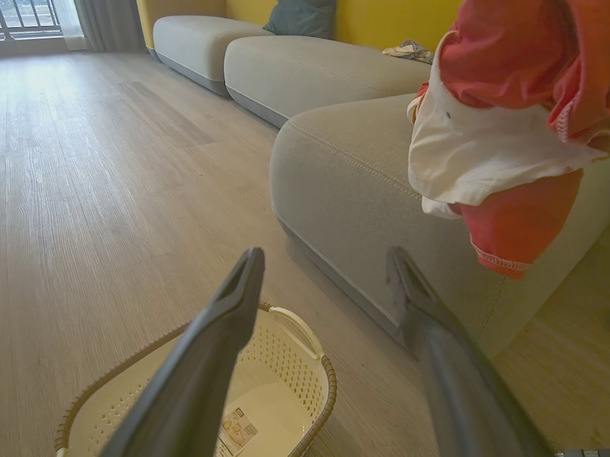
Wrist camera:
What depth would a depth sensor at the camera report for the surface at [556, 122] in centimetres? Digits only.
14.0
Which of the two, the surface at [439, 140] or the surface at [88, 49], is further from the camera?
surface at [88, 49]
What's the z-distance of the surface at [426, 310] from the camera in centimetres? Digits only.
7.5
